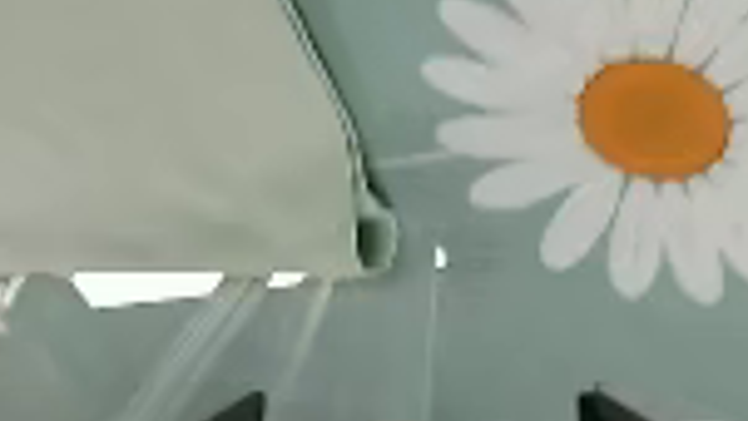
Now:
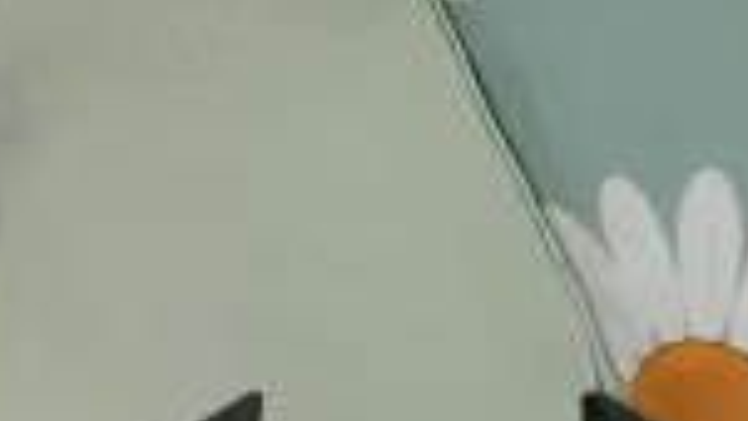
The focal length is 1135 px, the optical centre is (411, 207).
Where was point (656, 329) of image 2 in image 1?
[608, 50]
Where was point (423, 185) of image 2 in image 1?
out of view
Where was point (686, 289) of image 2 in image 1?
[639, 11]
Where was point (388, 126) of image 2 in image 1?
out of view
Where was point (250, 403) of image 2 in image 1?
on the gripper
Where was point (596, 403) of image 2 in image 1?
on the gripper
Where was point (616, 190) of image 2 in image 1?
out of view
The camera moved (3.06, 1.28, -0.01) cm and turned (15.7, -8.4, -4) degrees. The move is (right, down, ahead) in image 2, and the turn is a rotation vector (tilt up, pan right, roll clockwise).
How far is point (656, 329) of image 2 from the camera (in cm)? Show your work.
Same point in image 1: (608, 50)
Lens distortion: small
Corrected for the turn = (608, 50) rotated by (-15.7, 8.4, 4) degrees = (786, 384)
Shift in x = 786 - 656 = 130 px
Pixels from centre = 786 - 411 = 375 px
Depth = (focal length * move right - pixels from centre * move ahead) / shift = (1135 * 3.06 - 375 * (-0.01)) / 130 = (3473.1 - (-3.75)) / 130 = 3476.85 / 130 = 26.7 cm
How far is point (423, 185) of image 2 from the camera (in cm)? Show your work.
Same point in image 1: out of view, so can't triangulate
Estimated depth ~ 28.3 cm
